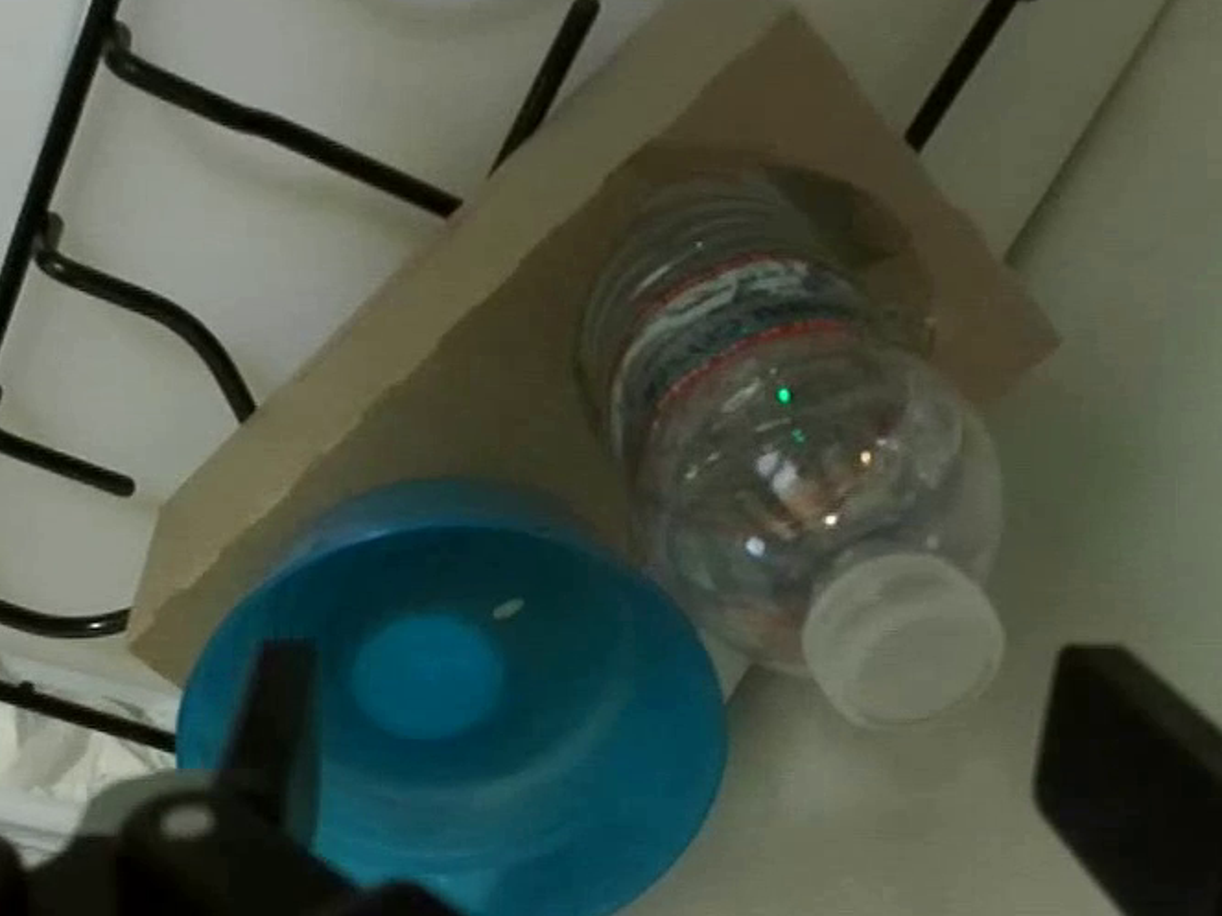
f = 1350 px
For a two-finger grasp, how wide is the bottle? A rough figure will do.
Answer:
Approx. 7cm.
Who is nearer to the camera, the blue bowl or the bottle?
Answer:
The bottle.
